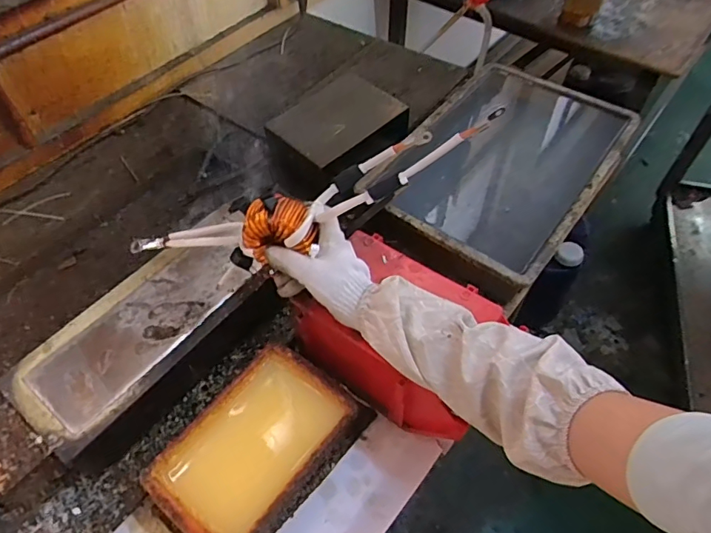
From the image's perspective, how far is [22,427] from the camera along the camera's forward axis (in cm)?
52.3

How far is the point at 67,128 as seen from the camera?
0.901m

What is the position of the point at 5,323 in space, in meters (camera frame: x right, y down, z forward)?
(-0.476, 0.078, 0.675)

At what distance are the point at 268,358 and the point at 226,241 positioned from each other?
0.145 m

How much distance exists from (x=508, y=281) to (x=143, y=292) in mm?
465

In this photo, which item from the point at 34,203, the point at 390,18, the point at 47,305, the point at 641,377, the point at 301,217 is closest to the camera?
the point at 301,217

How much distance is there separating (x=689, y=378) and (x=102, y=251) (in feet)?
4.333

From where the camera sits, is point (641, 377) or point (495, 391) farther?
point (641, 377)

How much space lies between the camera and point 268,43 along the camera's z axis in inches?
44.54

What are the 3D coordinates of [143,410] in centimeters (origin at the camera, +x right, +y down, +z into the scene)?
(-25.2, 17.1, 58.9)

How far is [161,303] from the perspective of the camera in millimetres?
603

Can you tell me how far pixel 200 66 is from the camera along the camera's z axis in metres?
1.055

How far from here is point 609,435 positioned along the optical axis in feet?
1.145

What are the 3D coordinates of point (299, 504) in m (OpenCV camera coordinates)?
(-0.060, 0.256, 0.534)

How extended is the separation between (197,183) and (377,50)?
1.783ft

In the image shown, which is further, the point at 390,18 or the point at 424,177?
the point at 390,18

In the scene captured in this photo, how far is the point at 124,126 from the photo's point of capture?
3.120 feet

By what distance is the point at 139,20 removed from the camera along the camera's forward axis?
3.022 feet

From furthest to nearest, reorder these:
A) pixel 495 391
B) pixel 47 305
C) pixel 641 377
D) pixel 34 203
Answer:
pixel 641 377, pixel 34 203, pixel 47 305, pixel 495 391

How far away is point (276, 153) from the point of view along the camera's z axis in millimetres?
806

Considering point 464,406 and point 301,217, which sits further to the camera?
point 301,217

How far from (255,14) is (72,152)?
1.691 feet

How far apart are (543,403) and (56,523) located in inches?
20.27
